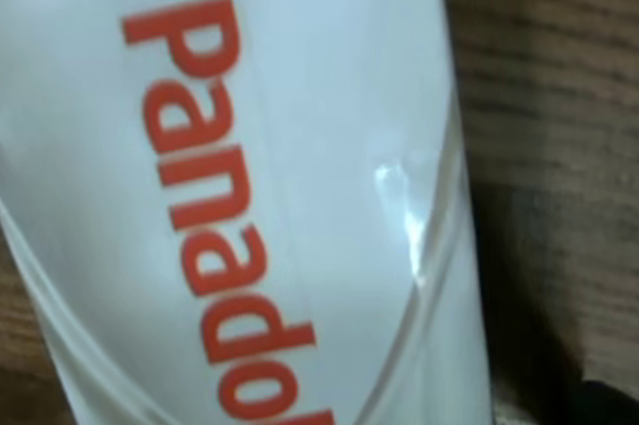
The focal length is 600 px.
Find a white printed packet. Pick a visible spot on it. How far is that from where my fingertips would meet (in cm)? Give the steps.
Where the fingertips would meet: pixel (286, 406), depth ≈ 9.5 cm
White printed packet: pixel (201, 75), depth ≈ 5.8 cm
Forward = object depth - fingertip depth = 5.8 - 9.5 = -3.7 cm
Right of the fingertips ≈ -0.8 cm
Down from the fingertips ≈ -4.6 cm
Straight-line distance = √(forward² + right² + down²) = √((-3.7)² + (-0.8)² + (-4.6)²) = 6.0 cm
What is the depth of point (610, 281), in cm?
9.3
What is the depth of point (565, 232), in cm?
9.1
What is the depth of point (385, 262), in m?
0.063
